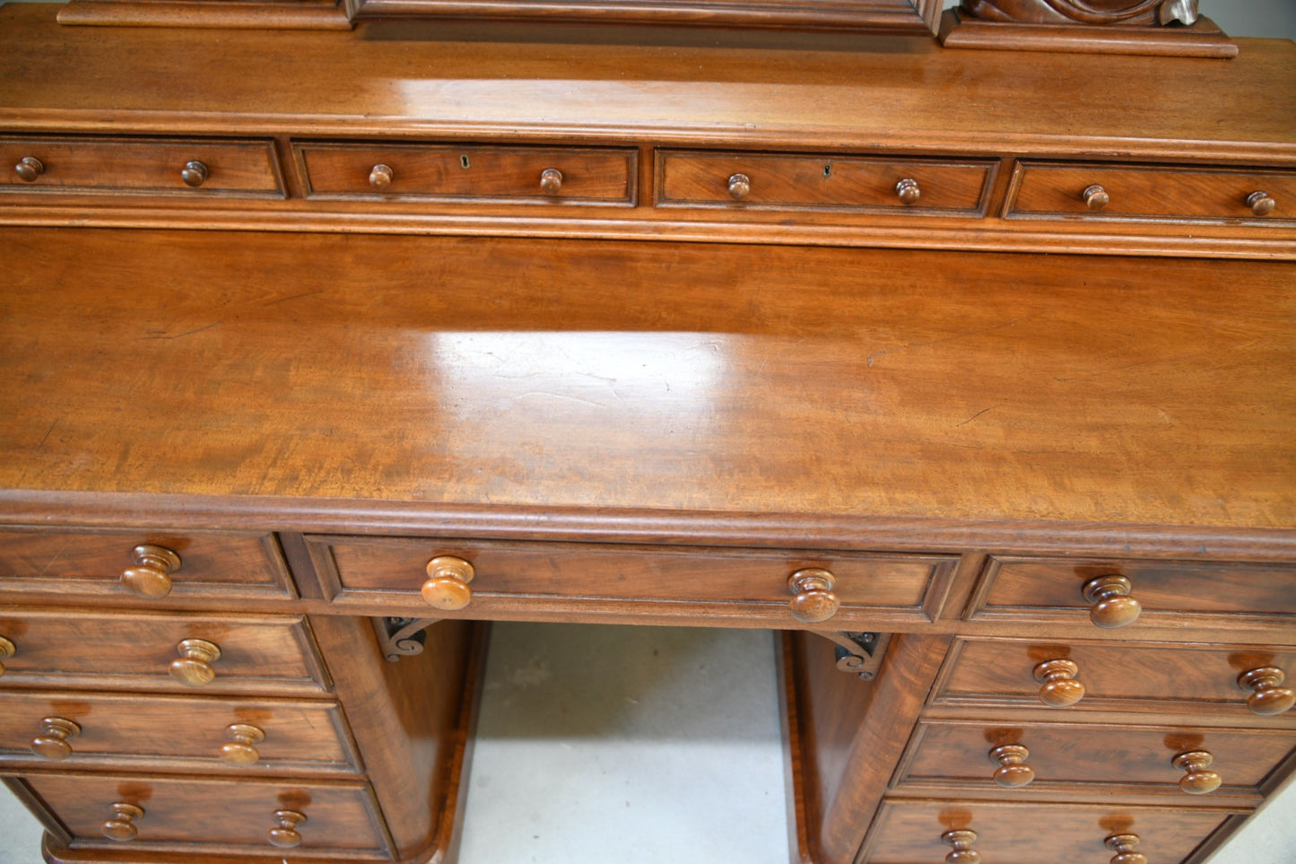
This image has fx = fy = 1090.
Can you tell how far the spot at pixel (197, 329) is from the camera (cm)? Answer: 94.1 centimeters
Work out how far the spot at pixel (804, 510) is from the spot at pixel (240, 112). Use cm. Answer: 63.1 centimeters
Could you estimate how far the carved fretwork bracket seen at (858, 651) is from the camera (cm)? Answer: 100.5 centimeters
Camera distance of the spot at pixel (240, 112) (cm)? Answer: 99.7 centimeters
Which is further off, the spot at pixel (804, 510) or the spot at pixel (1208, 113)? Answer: the spot at pixel (1208, 113)
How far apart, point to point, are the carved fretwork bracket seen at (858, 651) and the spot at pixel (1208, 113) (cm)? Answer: 60.2 centimeters
